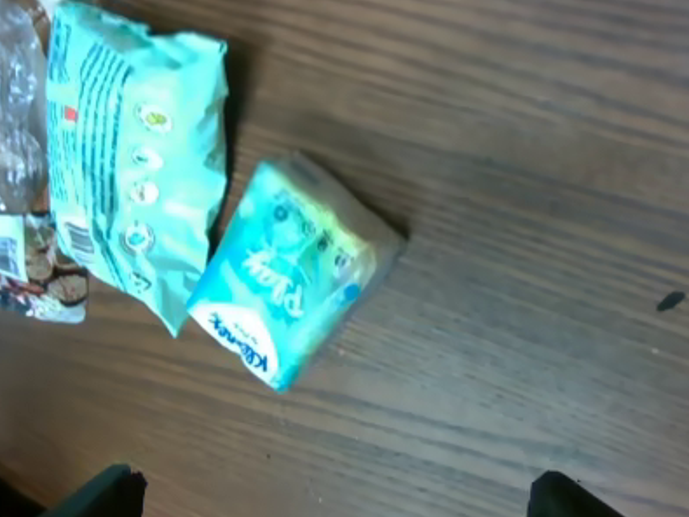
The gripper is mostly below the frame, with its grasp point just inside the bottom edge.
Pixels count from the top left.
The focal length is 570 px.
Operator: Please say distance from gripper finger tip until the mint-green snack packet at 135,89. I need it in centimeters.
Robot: 14.1 centimeters
